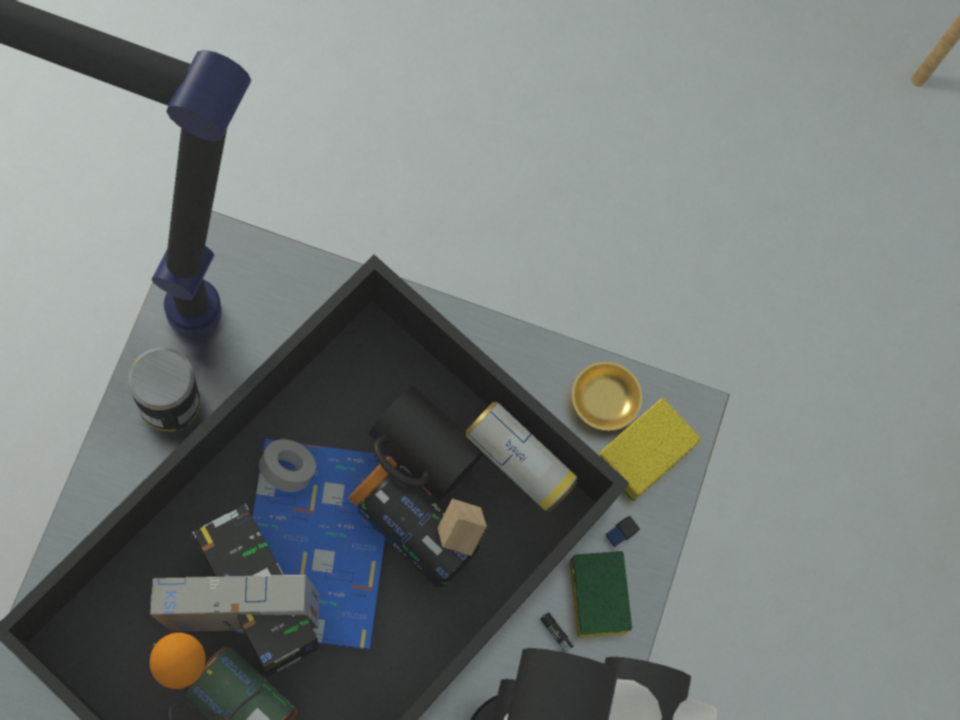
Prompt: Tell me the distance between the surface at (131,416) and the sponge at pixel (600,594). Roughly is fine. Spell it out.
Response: sixty centimetres

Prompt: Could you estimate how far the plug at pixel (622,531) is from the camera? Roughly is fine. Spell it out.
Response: one hundred ninety-four centimetres

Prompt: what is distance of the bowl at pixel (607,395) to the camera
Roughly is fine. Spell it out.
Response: two hundred centimetres

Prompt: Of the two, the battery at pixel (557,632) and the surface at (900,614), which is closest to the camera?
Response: the battery at pixel (557,632)

